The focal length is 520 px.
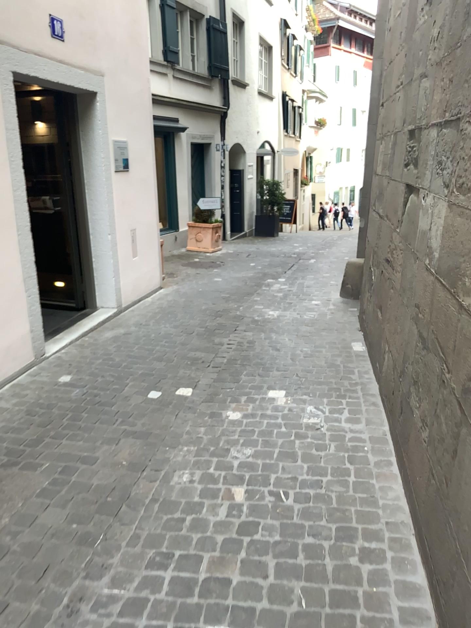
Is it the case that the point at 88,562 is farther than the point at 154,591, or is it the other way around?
the point at 88,562

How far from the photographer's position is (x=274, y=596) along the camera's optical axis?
1834 mm

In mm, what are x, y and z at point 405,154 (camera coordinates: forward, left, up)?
(3252, -1057, 947)

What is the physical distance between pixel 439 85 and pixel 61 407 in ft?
8.98

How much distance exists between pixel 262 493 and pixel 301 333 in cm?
250

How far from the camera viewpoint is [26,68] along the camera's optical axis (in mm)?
3682

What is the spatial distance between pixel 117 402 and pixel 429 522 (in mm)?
2154

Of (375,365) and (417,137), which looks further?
(375,365)

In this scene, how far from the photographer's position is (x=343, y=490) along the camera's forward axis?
2.42 metres

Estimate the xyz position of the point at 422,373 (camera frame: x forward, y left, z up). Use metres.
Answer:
(2.21, -0.79, -0.28)

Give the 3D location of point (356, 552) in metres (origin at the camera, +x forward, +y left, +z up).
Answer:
(2.04, -0.47, -0.95)

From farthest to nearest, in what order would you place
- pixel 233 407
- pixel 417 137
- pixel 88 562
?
pixel 233 407, pixel 417 137, pixel 88 562

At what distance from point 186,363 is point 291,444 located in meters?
1.48

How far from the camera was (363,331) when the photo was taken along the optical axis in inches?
182

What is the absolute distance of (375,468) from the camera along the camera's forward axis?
8.42 feet

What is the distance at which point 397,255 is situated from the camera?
319 centimetres

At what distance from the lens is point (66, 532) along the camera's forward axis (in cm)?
220

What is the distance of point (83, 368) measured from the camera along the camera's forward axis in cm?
394

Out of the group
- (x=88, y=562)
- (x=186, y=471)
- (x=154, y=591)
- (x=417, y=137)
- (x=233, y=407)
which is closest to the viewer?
(x=154, y=591)

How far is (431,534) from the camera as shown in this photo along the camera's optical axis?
1.76m

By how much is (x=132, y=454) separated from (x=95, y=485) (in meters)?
0.32

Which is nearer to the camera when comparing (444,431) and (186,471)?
(444,431)

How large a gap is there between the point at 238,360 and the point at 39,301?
202 cm
